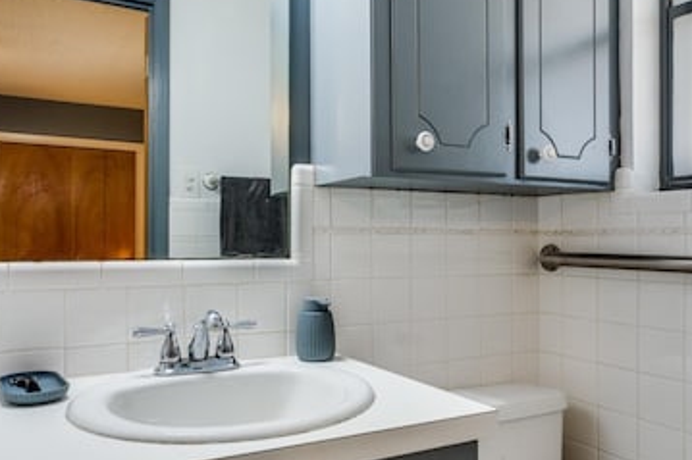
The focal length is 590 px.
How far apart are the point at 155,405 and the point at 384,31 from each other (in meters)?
0.86

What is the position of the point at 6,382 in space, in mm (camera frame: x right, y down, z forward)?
(-588, 264, 1024)

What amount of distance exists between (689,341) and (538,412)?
40 cm

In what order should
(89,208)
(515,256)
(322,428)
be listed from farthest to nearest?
(515,256) → (89,208) → (322,428)

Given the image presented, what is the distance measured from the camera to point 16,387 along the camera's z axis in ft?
3.27

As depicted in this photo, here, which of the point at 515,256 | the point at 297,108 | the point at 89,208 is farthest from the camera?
the point at 515,256

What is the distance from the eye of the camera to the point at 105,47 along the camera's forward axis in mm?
1220

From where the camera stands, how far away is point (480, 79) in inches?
52.0

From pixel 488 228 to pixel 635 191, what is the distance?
390 mm

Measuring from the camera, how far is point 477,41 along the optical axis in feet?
4.32

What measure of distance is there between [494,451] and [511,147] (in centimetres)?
74

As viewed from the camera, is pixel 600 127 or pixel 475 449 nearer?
pixel 475 449

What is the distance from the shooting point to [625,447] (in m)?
1.54

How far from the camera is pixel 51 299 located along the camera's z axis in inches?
44.9

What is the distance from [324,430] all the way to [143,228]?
638 millimetres

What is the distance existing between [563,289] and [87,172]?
1.31 meters

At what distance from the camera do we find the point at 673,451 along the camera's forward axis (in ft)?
4.69

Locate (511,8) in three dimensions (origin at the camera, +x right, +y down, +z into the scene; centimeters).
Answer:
(38, -51, 137)

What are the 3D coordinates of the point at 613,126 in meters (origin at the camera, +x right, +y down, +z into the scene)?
(0.71, -0.27, 1.57)

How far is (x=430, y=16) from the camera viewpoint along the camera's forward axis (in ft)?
4.14

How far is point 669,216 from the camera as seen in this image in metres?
1.45

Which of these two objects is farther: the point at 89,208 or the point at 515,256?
the point at 515,256
